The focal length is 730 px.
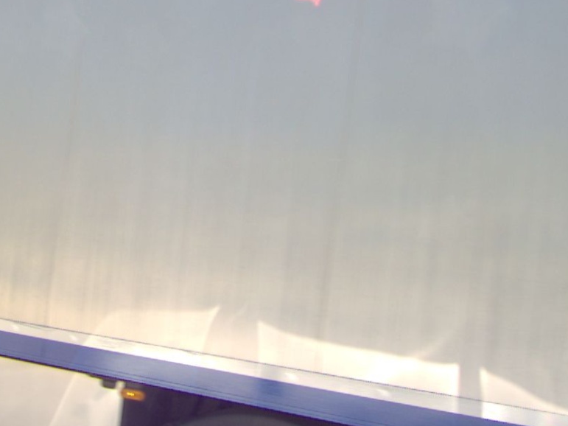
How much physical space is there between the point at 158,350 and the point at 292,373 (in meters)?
0.56

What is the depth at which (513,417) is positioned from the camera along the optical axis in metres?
2.24

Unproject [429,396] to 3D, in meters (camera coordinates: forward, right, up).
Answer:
(2.32, 0.44, -0.55)

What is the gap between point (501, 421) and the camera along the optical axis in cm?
225

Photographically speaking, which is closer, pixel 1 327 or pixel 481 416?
pixel 481 416

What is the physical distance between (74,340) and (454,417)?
149cm

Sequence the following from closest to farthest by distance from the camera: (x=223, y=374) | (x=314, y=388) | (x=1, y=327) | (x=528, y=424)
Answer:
(x=528, y=424)
(x=314, y=388)
(x=223, y=374)
(x=1, y=327)

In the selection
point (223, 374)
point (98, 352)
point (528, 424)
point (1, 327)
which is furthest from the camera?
point (1, 327)

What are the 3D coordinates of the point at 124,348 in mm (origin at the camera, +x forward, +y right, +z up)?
(2777, -628, -510)

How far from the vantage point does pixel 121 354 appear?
2.78 metres

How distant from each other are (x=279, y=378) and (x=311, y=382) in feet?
0.45

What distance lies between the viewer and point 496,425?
229 cm

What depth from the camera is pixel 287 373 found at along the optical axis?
8.25 feet

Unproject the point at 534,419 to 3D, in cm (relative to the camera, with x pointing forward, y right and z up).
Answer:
(223, 71, -58)

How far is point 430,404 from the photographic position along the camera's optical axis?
229 cm

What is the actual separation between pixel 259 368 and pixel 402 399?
506 mm

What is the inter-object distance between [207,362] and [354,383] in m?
0.57

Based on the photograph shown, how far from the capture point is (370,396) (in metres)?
2.37

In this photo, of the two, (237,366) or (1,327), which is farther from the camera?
(1,327)

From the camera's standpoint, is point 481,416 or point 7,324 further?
point 7,324

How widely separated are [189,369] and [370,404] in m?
0.67

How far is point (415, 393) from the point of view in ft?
7.76

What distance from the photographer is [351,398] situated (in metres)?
2.41
